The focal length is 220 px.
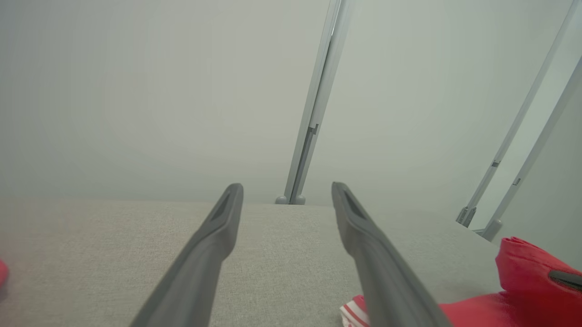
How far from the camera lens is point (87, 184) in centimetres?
55.2

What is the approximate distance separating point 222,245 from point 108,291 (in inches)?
8.50

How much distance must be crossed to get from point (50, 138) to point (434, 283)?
2.689 ft

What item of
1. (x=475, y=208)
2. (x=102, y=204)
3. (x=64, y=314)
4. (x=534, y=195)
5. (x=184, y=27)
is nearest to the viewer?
(x=64, y=314)

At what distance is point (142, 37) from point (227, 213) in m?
0.59

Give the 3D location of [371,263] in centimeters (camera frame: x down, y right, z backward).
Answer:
(2.7, 2.5, -6.7)

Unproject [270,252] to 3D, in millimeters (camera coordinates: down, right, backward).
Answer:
(107, -27, -303)

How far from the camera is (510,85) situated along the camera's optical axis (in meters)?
0.87

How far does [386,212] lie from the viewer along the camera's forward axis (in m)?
0.54

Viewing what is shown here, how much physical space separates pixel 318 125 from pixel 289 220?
1.318 feet

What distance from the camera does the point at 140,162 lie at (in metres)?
0.58

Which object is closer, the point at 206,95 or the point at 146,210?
the point at 146,210

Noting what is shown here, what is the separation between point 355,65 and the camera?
66.2cm

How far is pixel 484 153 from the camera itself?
3.251 ft

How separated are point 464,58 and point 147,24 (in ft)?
3.20

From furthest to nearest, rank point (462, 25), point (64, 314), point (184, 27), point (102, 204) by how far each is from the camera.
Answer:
point (462, 25) > point (184, 27) > point (102, 204) > point (64, 314)

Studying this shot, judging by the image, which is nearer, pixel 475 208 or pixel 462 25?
pixel 462 25

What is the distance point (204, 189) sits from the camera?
661 mm

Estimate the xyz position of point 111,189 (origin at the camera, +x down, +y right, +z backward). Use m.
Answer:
(0.041, -0.475, -0.576)

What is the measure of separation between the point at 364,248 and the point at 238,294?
0.677ft

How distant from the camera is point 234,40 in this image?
53.3 centimetres

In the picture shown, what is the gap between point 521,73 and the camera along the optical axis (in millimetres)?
864

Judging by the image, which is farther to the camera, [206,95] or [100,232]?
[206,95]
